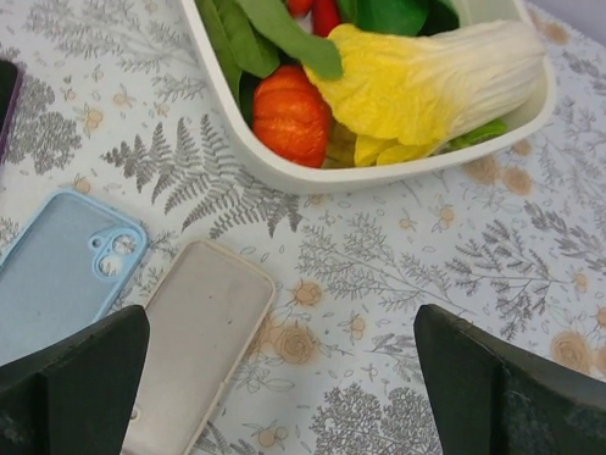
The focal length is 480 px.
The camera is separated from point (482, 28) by 37.3 cm.
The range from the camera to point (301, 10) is 42.0 cm.
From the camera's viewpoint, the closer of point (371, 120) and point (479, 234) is point (371, 120).
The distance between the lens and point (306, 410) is 32.8 cm.
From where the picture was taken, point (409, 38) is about 35.1 cm away.
